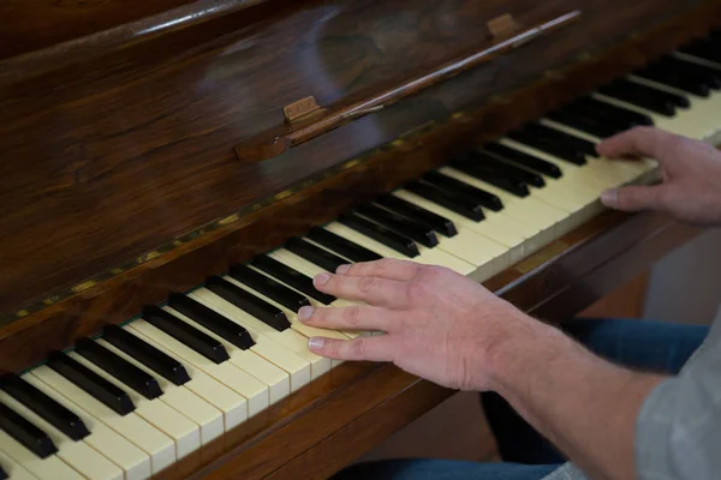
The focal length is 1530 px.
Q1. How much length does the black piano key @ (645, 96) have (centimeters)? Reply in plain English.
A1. The overall length of the black piano key @ (645, 96) works out to 8.8 centimeters.

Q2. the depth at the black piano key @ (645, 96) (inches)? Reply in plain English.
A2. In this image, the depth of the black piano key @ (645, 96) is roughly 60.0 inches.

